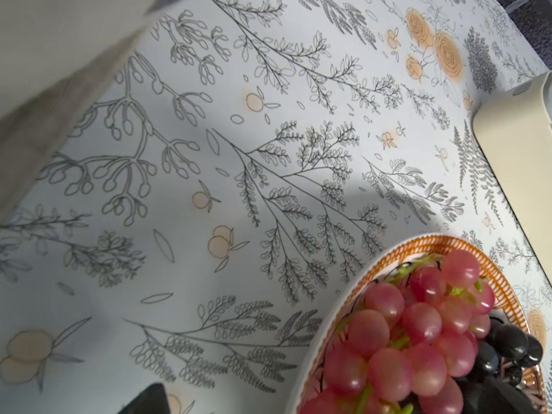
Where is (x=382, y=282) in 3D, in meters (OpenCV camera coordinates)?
(0.052, 0.034, 0.148)

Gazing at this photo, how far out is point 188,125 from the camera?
0.147m

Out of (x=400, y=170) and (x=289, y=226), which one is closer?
(x=289, y=226)

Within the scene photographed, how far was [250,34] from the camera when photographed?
0.170 m

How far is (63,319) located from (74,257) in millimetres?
19

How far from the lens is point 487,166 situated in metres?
0.272

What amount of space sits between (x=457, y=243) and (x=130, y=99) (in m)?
0.170

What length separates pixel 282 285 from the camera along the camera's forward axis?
0.155m

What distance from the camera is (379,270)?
14.3 centimetres

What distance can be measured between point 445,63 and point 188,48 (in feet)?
0.712

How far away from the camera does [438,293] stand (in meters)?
0.152

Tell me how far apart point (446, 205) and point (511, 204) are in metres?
0.104

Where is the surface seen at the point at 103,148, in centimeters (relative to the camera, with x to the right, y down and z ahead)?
(-6.3, -2.0, 13.1)

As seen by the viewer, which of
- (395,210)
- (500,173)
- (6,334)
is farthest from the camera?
(500,173)

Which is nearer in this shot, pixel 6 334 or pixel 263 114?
pixel 6 334

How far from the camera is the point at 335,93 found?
0.627ft

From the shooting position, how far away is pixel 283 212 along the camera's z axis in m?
0.162

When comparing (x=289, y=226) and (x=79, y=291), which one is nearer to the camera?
(x=79, y=291)

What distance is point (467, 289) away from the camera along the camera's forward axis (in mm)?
152

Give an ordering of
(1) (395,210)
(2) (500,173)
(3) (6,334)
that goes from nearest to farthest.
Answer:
1. (3) (6,334)
2. (1) (395,210)
3. (2) (500,173)

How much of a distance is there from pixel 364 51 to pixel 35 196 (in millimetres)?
190

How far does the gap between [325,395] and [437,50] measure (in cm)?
26.2

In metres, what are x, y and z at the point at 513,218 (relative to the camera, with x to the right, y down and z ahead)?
(0.230, 0.011, 0.279)
